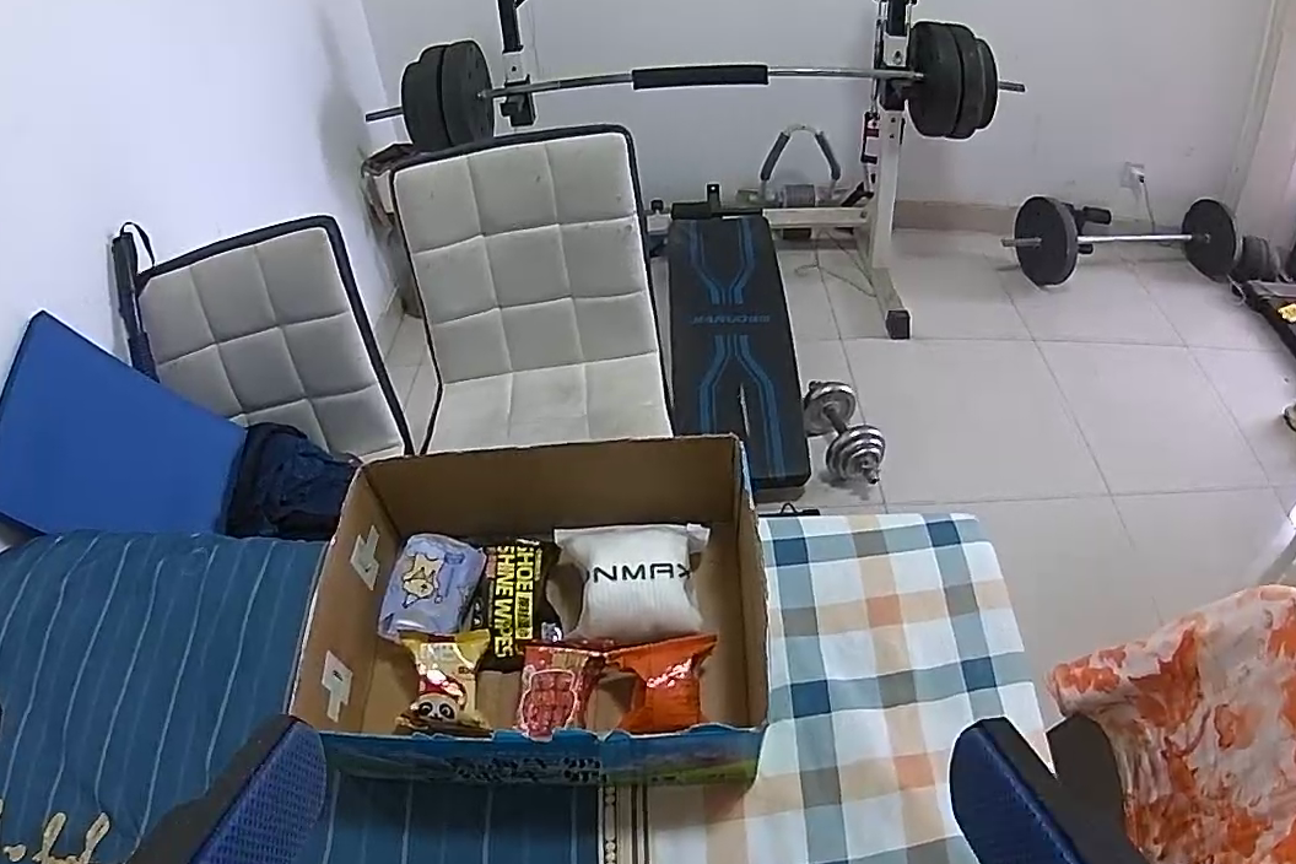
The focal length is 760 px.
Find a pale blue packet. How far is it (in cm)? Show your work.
Location: (427, 590)
Opposite edges: (416, 634), (449, 537)
Span in pixels = √((449 - 416)² + (634 - 537)²) = 102 px
Physical span ≈ 8.6 cm
Distance from the camera = focal length · physical span / span in pixels = 760 · 8.6 / 102 = 64.1 cm
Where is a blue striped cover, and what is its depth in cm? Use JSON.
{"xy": [149, 631], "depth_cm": 63.5}
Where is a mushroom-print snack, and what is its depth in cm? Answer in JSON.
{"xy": [436, 684], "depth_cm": 54.6}
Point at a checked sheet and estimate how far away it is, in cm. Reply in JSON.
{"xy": [875, 714], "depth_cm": 54.3}
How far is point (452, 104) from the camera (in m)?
1.572
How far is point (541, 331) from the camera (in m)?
1.256
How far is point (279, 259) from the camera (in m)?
0.994
